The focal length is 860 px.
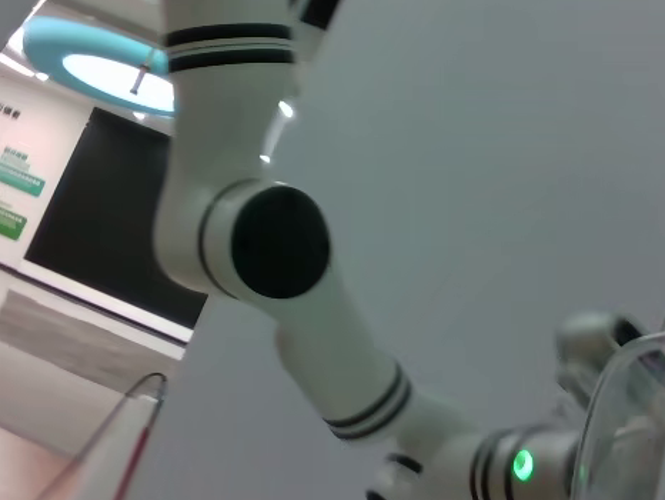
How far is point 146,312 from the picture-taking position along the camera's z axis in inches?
199.94

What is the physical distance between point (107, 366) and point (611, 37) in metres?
4.104

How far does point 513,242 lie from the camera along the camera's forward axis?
0.768 meters

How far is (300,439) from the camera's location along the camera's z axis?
2.551 ft

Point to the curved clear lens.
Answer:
[660, 447]

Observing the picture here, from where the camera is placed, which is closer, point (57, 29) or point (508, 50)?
point (508, 50)

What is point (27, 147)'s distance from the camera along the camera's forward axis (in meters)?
6.307

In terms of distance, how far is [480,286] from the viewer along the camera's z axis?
0.767 m

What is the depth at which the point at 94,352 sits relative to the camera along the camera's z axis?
477.4 cm

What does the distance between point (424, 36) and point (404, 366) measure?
314 millimetres

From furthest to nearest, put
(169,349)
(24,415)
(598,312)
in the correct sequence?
(169,349) > (24,415) > (598,312)

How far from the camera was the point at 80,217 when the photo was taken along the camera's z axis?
5296 millimetres

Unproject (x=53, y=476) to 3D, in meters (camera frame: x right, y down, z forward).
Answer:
(-0.976, 0.795, 3.143)

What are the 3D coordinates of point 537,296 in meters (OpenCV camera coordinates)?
(0.181, 0.041, 0.754)

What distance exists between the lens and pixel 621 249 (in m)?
0.746

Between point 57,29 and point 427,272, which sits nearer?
point 427,272

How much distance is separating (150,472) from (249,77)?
0.461m

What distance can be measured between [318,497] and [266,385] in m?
0.110
